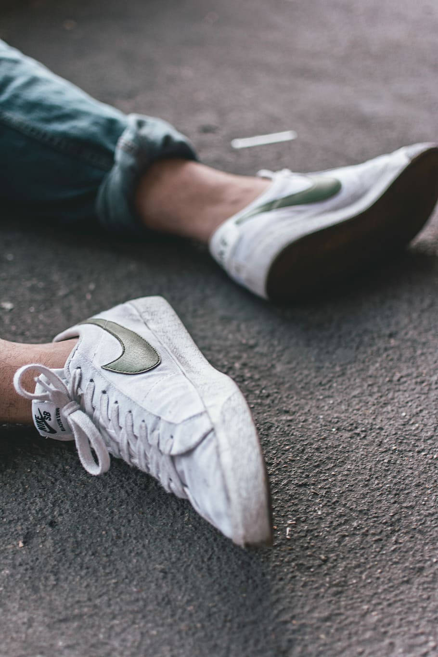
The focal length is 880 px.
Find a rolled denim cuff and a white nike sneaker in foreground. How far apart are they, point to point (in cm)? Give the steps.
Rolled denim cuff: pixel (133, 167), depth ≈ 108.4 cm
White nike sneaker in foreground: pixel (158, 414), depth ≈ 83.2 cm
Difference across the image ≈ 28.5 cm
Depth difference = 108.4 − 83.2 = 25.2 cm
Total distance = √(difference across the image² + depth difference²) = √(28.5² + 25.2²) = 38.0 cm
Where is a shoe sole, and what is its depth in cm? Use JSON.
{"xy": [224, 427], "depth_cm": 79.3}
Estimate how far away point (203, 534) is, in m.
0.844
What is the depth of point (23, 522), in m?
0.858
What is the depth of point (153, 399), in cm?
84.2
